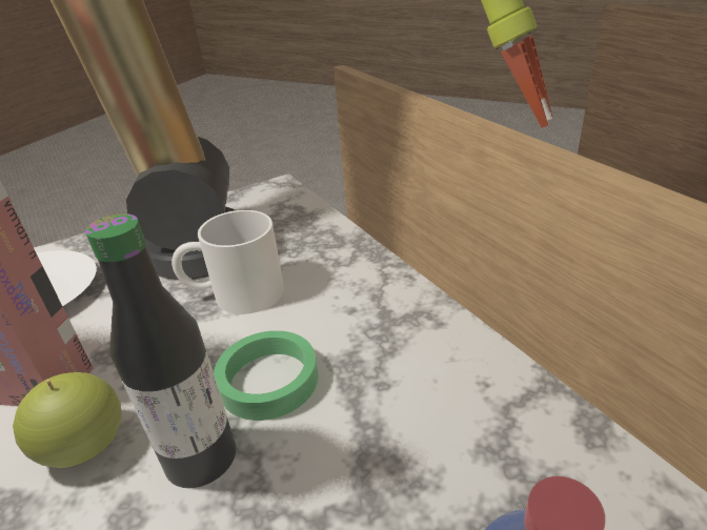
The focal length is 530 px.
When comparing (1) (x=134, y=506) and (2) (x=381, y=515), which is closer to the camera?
(2) (x=381, y=515)

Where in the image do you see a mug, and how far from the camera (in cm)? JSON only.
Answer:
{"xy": [238, 266], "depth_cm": 59.0}

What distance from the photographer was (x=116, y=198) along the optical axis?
2421 mm

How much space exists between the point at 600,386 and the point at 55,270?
0.706m

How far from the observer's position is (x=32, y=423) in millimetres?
435

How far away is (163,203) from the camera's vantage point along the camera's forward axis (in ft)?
2.112

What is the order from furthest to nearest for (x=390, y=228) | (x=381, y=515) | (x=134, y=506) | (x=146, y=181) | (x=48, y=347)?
1. (x=390, y=228)
2. (x=146, y=181)
3. (x=48, y=347)
4. (x=134, y=506)
5. (x=381, y=515)

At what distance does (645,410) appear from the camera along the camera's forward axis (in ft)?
1.859

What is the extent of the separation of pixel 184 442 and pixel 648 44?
1750 millimetres

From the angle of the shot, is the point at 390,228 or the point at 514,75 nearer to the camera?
the point at 514,75

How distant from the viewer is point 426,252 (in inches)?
33.67

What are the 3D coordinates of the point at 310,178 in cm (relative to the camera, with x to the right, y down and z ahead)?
(-19.1, -40.2, 246.7)

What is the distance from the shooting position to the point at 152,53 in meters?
0.586

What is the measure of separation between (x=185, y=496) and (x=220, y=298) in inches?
9.44

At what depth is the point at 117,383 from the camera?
55.3 cm

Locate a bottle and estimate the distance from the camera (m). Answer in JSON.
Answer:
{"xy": [161, 359], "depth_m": 0.369}

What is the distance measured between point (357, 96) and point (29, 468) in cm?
66.4

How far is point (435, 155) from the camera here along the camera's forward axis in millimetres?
743

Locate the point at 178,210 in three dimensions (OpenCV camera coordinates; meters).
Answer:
(-0.207, -0.065, 0.651)
